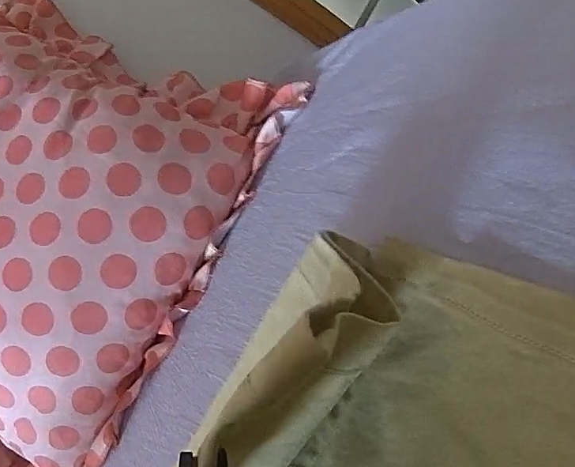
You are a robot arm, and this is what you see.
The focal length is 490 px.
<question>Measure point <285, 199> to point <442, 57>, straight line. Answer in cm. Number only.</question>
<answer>14.8</answer>
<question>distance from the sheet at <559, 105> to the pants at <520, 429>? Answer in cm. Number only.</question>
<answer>12.7</answer>
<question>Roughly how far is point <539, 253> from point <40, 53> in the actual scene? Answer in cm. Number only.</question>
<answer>47.6</answer>
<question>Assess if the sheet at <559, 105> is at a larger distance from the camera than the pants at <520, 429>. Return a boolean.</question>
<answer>true</answer>
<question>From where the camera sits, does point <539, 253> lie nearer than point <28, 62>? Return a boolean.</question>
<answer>true</answer>
